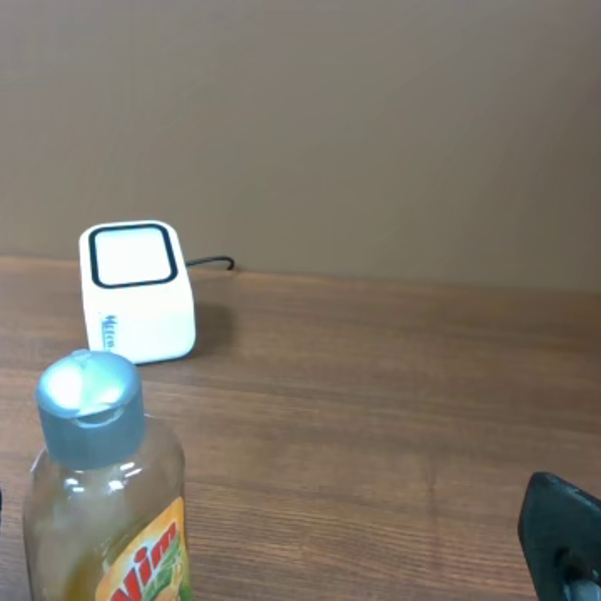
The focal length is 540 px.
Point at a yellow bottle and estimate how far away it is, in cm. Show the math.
Location: (104, 503)
Edges: (32, 475), (182, 475)
Size in pixels = 182 - 32 = 150 px
Real size ~ 4.8 cm
Distance = focal length * real size / size in pixels = 540 * 4.8 / 150 = 17.3 cm
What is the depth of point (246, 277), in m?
0.62
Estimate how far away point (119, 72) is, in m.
0.56
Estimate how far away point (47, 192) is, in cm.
62.8
